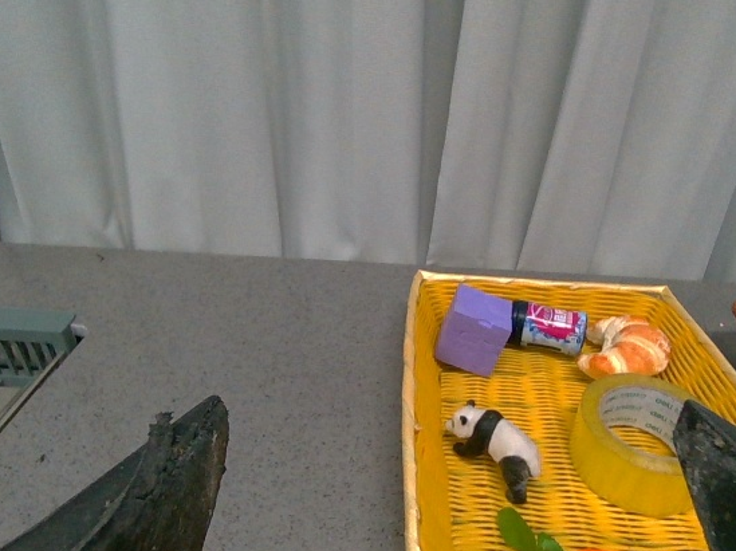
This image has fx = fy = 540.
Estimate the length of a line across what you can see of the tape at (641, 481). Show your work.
Physical size: about 11.7 cm
Edge pixels: (630, 374), (631, 511)
Size in the image = sqrt((631 - 630)^2 + (511 - 374)^2) = 137 px
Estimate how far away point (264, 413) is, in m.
0.49
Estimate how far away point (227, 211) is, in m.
0.70
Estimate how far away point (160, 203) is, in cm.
70.0
